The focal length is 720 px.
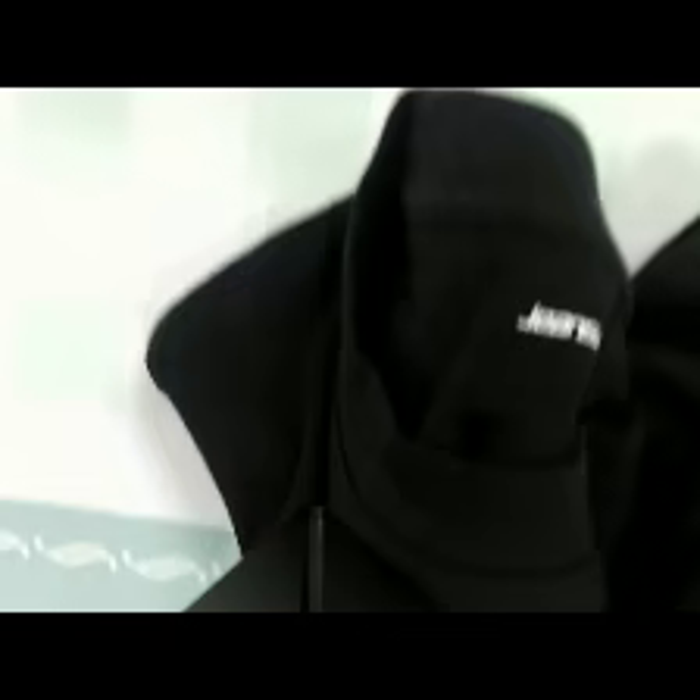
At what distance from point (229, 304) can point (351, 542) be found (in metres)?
0.136

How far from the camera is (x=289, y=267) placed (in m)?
0.272

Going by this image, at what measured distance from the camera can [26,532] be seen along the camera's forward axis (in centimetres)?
30.3

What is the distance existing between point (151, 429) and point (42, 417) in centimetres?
4.6

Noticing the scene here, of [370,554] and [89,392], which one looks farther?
[89,392]

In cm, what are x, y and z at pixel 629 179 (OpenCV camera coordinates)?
(11.2, -7.2, 24.7)

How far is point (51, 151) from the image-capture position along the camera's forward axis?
0.879ft

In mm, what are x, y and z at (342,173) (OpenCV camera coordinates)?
(14, -77, 257)

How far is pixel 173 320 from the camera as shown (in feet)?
0.906

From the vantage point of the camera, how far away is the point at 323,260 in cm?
26.8

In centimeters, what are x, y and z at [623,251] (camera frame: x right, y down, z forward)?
(11.3, -4.8, 25.3)

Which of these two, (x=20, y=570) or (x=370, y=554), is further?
(x=20, y=570)

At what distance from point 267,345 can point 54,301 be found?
8.4 cm

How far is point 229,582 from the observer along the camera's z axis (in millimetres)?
143

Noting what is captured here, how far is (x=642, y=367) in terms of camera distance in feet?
0.858

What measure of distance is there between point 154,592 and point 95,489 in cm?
5.0

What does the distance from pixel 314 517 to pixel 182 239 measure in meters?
0.131

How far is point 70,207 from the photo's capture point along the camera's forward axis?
0.891 ft

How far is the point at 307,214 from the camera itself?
0.859ft

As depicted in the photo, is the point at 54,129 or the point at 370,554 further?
the point at 54,129

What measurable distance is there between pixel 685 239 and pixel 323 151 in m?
0.130
